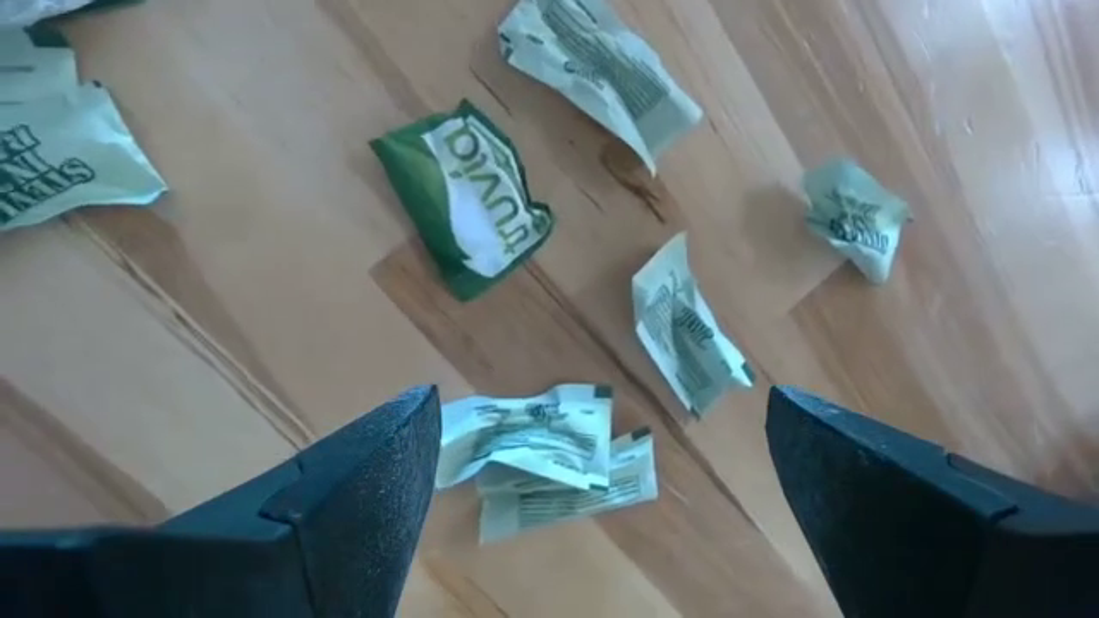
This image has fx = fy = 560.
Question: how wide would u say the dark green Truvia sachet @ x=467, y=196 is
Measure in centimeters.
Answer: 3.5 cm

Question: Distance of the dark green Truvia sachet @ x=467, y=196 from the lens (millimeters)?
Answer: 159 mm

